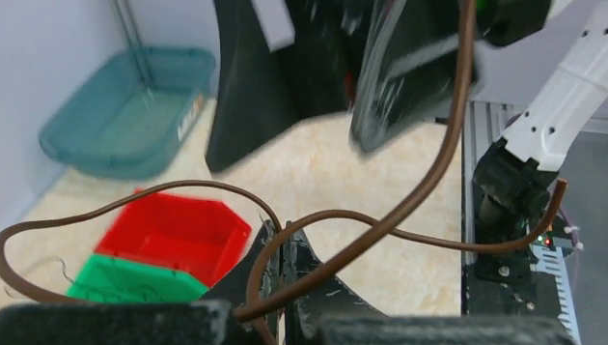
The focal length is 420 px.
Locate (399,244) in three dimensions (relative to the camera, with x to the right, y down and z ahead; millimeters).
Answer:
(139, 107, 621)

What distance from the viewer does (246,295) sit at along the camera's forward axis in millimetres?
86

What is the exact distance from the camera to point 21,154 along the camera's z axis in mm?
702

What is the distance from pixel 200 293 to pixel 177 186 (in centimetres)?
25.8

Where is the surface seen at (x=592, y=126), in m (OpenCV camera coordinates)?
(0.525, -0.084, 0.784)

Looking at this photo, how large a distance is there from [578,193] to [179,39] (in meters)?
0.815

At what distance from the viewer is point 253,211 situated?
678mm

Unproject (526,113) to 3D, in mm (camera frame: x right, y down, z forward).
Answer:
(273, -72, 526)

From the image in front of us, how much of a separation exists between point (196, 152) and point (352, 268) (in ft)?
1.230

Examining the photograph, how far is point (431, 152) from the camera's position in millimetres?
761

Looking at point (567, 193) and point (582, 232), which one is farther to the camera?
point (567, 193)

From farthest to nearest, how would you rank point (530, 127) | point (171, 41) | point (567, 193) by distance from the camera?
point (171, 41) > point (567, 193) > point (530, 127)

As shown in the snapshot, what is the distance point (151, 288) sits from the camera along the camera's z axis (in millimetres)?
532

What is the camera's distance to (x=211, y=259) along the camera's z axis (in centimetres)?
61.3

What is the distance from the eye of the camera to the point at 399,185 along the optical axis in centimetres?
70.8

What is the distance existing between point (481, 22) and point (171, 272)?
423 millimetres

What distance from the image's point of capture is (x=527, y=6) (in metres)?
0.288

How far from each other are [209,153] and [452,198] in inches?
21.91

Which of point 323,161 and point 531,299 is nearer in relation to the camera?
point 531,299

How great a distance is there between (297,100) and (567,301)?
496mm

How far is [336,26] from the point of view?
0.755 feet

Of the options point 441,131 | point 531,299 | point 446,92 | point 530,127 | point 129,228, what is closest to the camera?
point 446,92
